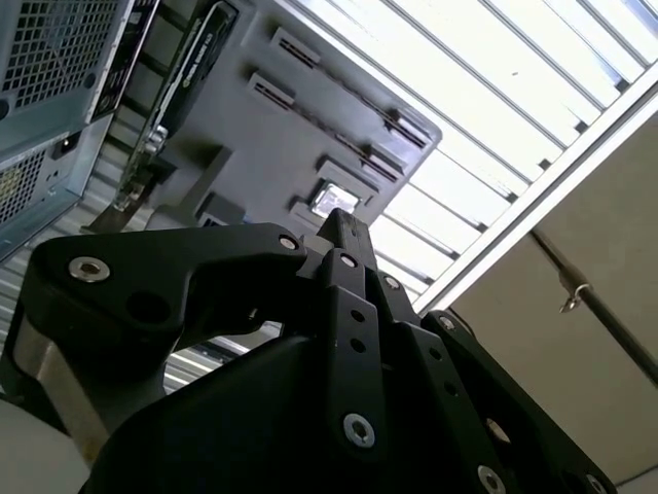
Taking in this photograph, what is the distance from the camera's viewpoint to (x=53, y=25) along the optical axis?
19.5cm

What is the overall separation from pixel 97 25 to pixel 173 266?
0.22m

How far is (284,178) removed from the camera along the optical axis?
1.195 feet

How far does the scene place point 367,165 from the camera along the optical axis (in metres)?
0.36

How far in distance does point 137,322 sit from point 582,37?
14.85 inches

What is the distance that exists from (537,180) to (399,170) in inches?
5.16

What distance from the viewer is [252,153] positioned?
0.35 metres

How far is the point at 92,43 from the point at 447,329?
256 millimetres

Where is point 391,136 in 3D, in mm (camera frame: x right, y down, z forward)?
(53, -92, 343)

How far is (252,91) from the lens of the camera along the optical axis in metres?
0.32

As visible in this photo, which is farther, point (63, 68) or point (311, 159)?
point (311, 159)

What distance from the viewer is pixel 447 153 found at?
1.180 feet

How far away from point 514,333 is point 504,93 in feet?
3.98

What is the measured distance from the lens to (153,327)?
66mm

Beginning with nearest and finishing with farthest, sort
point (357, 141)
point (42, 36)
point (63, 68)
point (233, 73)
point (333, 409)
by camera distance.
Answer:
point (333, 409) < point (42, 36) < point (63, 68) < point (233, 73) < point (357, 141)

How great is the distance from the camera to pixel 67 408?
0.213ft

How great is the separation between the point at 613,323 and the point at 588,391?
1282 millimetres

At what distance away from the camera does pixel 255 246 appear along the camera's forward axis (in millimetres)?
102

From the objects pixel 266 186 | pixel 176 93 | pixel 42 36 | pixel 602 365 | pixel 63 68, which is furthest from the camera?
pixel 602 365

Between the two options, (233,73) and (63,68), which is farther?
(233,73)

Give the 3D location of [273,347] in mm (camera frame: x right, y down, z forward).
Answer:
(-11, 21, 83)

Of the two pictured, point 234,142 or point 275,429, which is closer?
point 275,429

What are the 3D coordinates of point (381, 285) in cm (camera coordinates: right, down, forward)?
(1.6, 1.1, 11.7)
